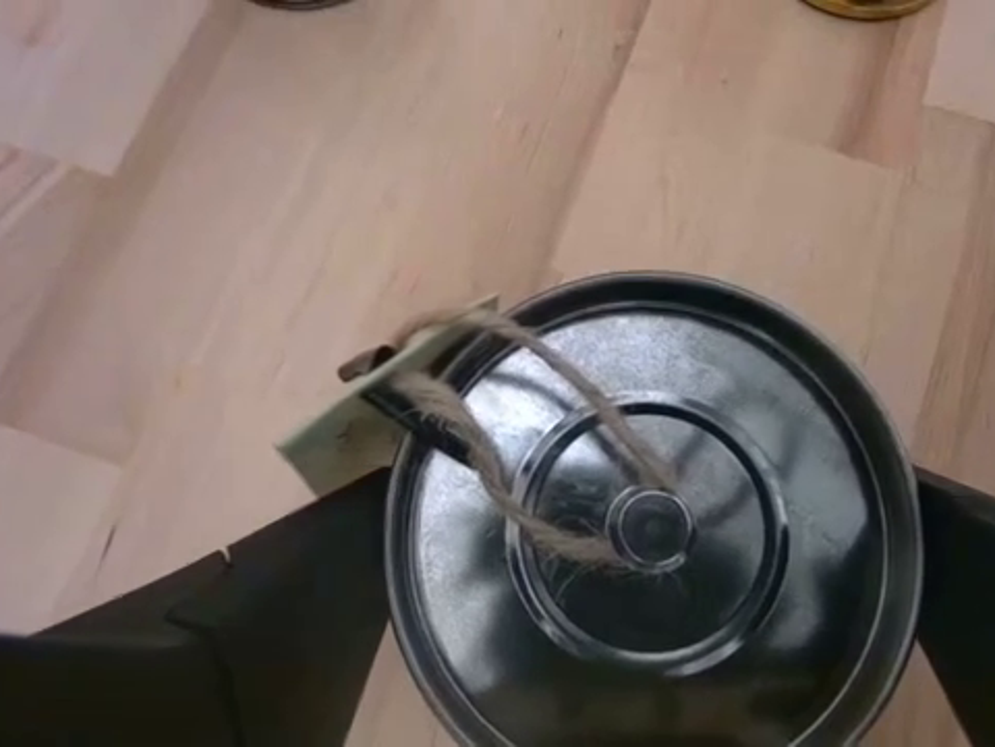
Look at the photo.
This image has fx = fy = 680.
Which way is the paper tag at (372, 416) from the gripper, left or right?
[A] right [B] left
[B]

